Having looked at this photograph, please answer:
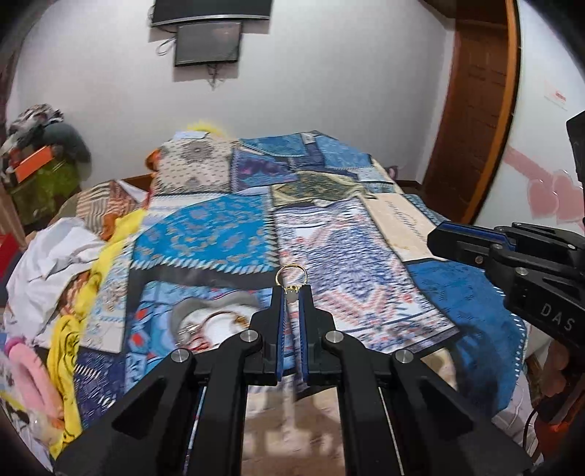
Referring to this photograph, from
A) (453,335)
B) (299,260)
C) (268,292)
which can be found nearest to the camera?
(453,335)

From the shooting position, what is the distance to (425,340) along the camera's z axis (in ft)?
0.542

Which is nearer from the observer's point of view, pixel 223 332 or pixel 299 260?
pixel 223 332

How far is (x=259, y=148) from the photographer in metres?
0.749

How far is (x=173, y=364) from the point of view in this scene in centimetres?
5.9

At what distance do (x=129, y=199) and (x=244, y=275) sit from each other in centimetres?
80.3

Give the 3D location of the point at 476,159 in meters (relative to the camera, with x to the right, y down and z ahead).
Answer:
(1.522, -0.634, 1.319)

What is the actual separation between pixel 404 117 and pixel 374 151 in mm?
439

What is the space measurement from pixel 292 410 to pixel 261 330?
11.5cm

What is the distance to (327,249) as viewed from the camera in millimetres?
314

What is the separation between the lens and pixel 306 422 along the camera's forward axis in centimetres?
13.2

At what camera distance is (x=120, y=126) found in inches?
39.95

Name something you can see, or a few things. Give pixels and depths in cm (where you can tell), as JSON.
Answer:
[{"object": "tray", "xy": [219, 325], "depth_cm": 20.3}, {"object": "wooden door", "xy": [475, 109]}, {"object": "gold hoop earring", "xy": [290, 275]}]

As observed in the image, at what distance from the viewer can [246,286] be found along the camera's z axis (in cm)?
27.8

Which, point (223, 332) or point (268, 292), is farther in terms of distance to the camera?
point (268, 292)

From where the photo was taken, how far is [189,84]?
1.046 metres

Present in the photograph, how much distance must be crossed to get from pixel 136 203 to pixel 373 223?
90.5 cm

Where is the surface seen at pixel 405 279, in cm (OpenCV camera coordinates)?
(13.9, 5.4, 25.1)
